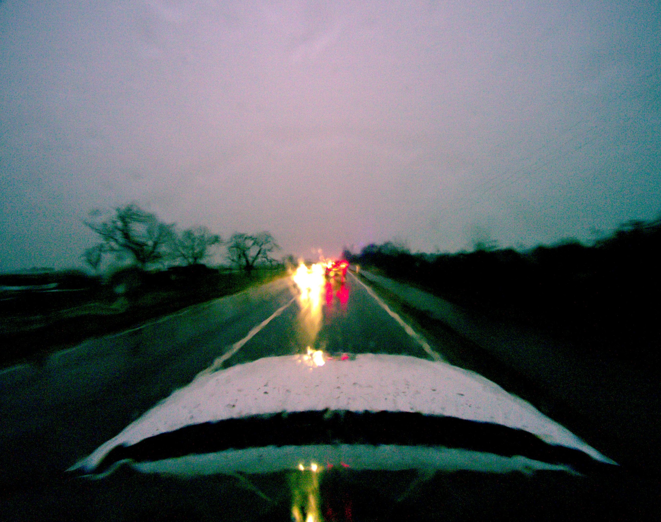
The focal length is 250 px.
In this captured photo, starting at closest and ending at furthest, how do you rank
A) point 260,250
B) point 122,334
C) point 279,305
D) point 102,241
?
1. point 122,334
2. point 279,305
3. point 102,241
4. point 260,250

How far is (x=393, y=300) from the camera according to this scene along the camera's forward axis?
10.1 metres

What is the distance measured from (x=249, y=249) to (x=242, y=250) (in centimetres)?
202

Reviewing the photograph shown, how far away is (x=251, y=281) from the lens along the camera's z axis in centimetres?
2693

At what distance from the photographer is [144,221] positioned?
30.6 m

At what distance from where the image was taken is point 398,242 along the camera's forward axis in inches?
1026

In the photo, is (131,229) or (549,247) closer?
(549,247)

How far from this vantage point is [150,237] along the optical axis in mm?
32100

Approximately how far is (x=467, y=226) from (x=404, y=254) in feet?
40.4

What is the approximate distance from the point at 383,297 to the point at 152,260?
32.9 metres

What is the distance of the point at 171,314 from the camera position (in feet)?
28.8

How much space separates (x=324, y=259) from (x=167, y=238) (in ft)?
93.7

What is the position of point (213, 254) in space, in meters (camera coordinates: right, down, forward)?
(-21.51, -0.87, 43.53)

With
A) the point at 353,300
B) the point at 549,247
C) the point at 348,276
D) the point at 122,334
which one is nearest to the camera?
the point at 122,334

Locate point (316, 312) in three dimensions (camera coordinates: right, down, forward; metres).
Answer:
(-0.55, 1.54, 7.31)

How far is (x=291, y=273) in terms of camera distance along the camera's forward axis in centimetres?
3146

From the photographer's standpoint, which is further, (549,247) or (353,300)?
(549,247)

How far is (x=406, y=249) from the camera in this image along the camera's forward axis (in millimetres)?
24520

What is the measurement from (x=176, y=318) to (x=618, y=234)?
34954 millimetres

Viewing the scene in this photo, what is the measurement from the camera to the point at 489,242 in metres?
12.3

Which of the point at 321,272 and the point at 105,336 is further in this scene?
the point at 321,272

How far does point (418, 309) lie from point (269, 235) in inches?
1423

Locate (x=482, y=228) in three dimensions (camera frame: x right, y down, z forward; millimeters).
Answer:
(7244, -1498, 12141)
